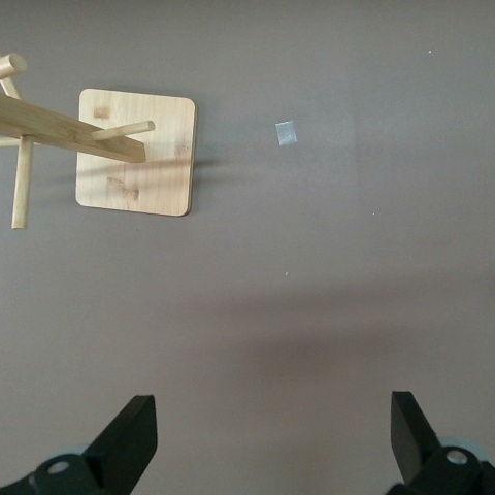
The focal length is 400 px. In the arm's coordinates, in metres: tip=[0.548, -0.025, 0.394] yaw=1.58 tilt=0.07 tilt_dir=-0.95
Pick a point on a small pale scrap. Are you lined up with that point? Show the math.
Small pale scrap: at (285, 128)
Going straight down, the gripper lands at: (311, 258)
Offset right in the image ≈ -0.033 m
Offset up in the image ≈ 0.179 m
Image right, in the arm's axes = (cos(yaw), sin(yaw)) = (cos(1.58), sin(1.58)) = (-0.009, 1.000)
Image up, in the arm's axes = (-sin(yaw), cos(yaw)) = (-1.000, -0.009)
Move = offset right × image right + offset up × image up = -0.033 × (-0.009, 1.000) + 0.179 × (-1.000, -0.009) = (-0.179, -0.035) m
Goal = tip + move = (0.548, -0.025) + (-0.179, -0.035) = (0.369, -0.060) m
Distance to move = √((-0.179)² + (-0.035)²) = 0.182 m
Lined up (within 0.02 m)? 0.182 ≥ 0.02, so no
